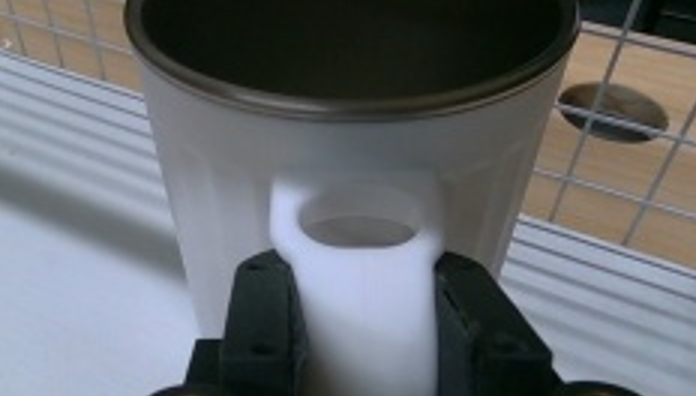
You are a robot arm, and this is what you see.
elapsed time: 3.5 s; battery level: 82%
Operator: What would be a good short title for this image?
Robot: Gripper at a White Container
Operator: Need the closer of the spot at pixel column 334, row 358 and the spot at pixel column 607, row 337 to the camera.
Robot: The spot at pixel column 334, row 358, I think.
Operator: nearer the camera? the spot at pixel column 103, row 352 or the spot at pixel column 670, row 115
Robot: Going with the spot at pixel column 103, row 352.
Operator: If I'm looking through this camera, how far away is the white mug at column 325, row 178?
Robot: Somewhere near 10 cm.
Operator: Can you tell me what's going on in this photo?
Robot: A black two-jaw gripper is around a white piece with an oval hole, in front of a pale, dark-rimmed, cup-like container on a white surface, with a wire grid behind it.
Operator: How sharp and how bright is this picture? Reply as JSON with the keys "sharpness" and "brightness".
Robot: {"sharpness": "somewhat soft and blurry", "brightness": "moderate, with a dark area at the top"}
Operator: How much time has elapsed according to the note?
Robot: 3.5 s
